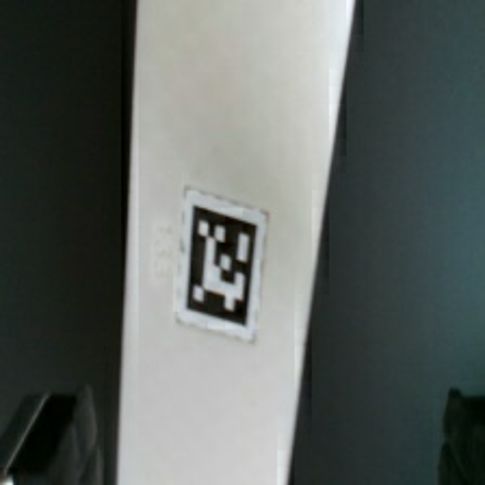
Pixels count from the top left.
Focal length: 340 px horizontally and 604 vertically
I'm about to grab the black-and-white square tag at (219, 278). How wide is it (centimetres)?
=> About 2.4 centimetres.
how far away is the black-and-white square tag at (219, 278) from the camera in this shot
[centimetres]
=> About 10.7 centimetres.
